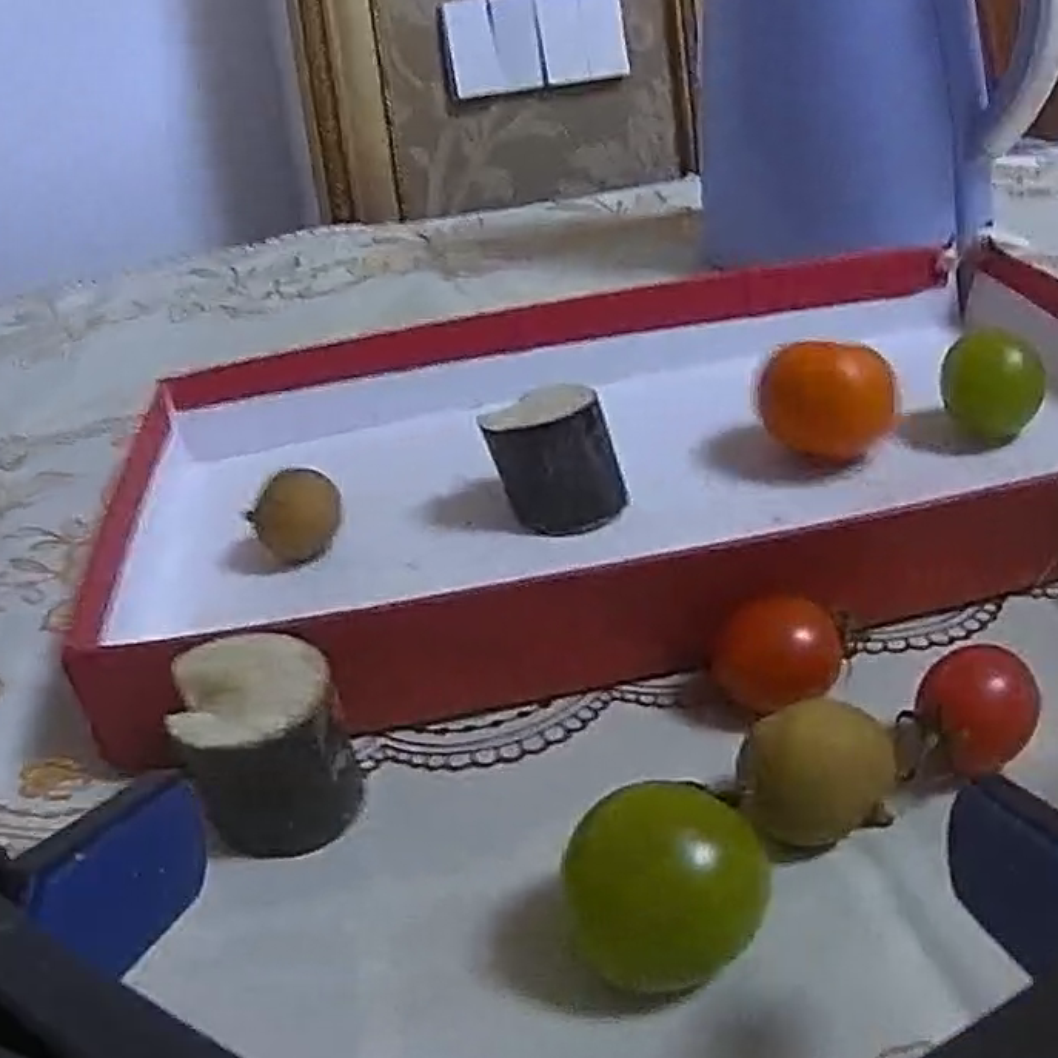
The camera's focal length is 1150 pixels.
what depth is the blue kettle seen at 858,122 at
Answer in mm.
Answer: 485 mm.
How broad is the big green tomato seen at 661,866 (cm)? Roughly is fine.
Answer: 3 cm.
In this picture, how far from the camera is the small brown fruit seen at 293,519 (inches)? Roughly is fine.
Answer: 12 in.
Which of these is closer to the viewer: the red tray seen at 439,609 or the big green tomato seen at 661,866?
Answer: The big green tomato.
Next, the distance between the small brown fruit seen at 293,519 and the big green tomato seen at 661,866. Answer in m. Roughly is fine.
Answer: 0.18 m.
